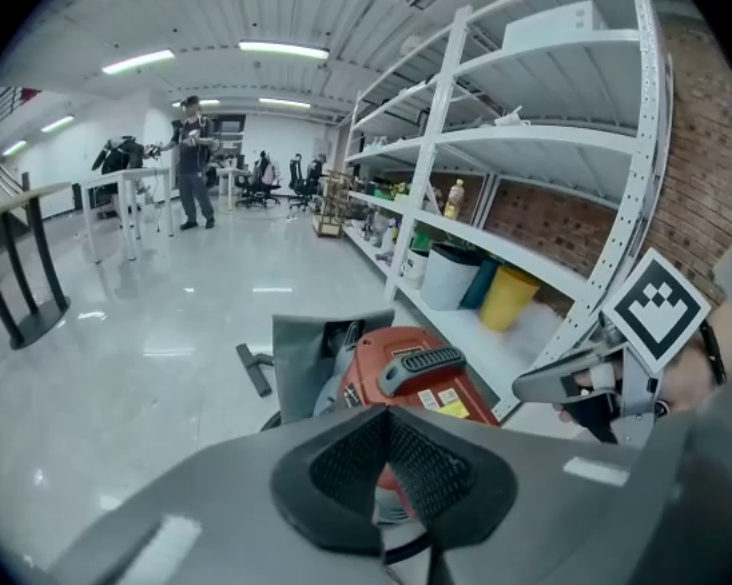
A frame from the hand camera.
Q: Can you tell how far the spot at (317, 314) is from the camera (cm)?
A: about 108.7 centimeters
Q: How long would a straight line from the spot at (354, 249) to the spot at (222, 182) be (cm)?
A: about 414.4 centimeters
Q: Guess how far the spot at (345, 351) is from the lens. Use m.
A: about 0.339 meters
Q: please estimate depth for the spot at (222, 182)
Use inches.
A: about 152.8 inches
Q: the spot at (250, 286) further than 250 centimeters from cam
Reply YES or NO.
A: NO
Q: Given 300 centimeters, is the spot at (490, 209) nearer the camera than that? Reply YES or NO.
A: YES
